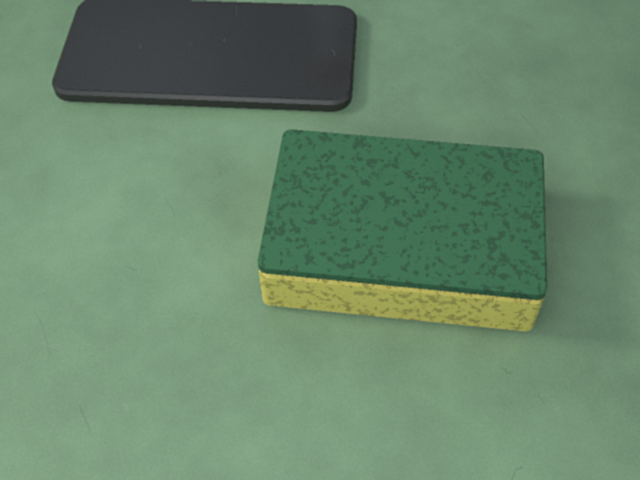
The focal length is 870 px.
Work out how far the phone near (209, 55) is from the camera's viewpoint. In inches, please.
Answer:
Looks like 17.6 in.
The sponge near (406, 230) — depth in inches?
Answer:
Close to 13.9 in.
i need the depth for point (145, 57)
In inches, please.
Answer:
Point (145, 57) sits about 17.6 in away.
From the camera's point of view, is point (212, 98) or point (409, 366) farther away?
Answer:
Point (212, 98) is further away.
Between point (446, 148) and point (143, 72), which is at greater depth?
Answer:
Point (143, 72) is deeper.
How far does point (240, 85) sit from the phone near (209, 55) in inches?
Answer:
Around 1.1 in, point to point.
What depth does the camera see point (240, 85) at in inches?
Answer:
17.1 in from the camera.
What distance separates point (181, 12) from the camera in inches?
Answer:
18.4 in or so.
